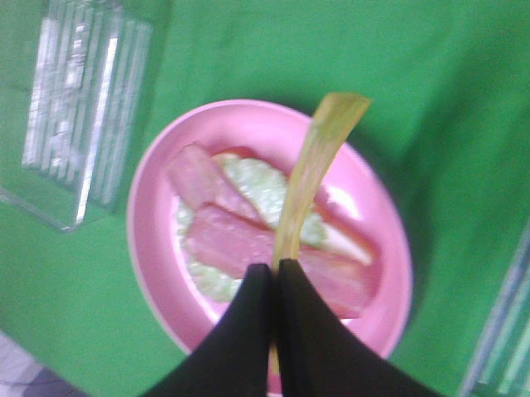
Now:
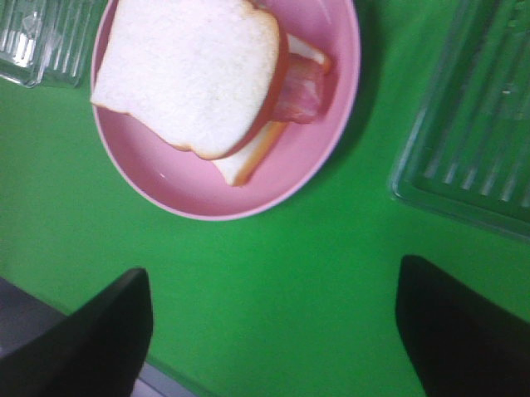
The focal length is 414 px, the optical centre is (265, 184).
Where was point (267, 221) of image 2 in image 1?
hidden
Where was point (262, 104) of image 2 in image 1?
hidden
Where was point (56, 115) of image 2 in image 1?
[89, 235]
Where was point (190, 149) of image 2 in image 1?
hidden
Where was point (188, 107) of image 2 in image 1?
hidden
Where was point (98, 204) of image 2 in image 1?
[131, 329]
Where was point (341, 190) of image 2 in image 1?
hidden
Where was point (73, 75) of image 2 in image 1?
[109, 198]
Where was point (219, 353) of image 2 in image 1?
out of view
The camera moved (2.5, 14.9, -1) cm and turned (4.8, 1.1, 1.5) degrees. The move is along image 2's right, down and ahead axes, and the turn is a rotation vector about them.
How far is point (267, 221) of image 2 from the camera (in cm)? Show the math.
Match in image 1: hidden, so can't triangulate
Depth ~ 31.2 cm
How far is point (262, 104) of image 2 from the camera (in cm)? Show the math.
Match in image 1: hidden, so can't triangulate
Depth ~ 25.0 cm
